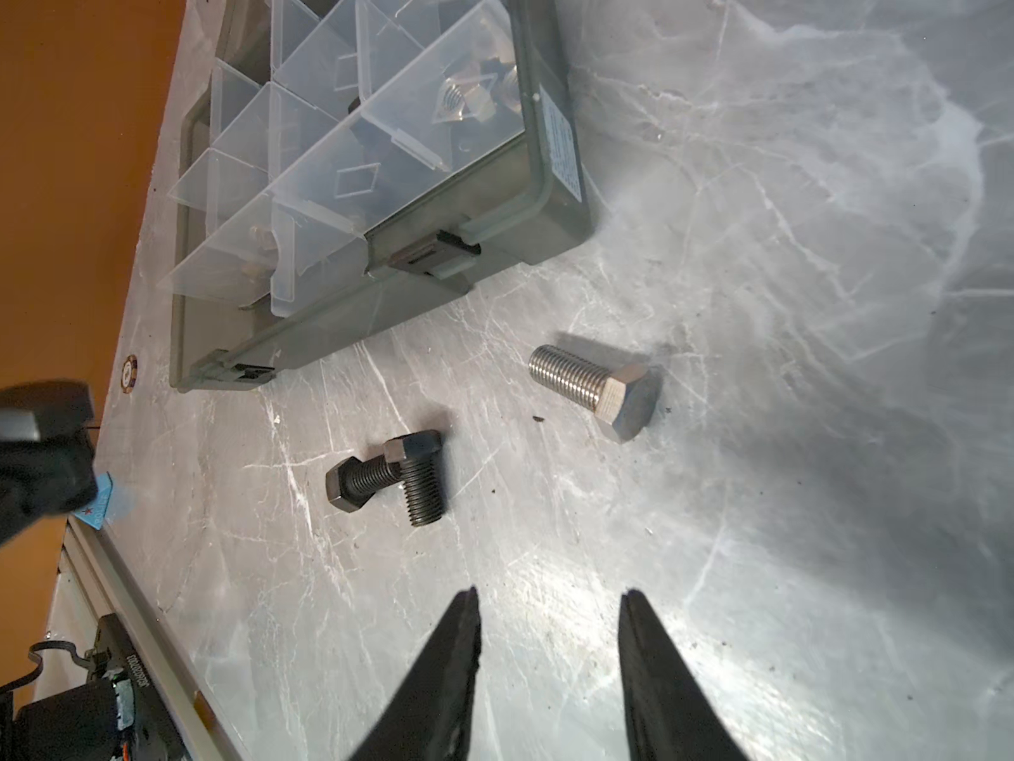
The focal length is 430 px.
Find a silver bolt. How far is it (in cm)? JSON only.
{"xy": [618, 394], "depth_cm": 14.2}
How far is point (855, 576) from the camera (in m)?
0.12
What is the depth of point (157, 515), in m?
0.40
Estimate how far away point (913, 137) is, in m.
0.13
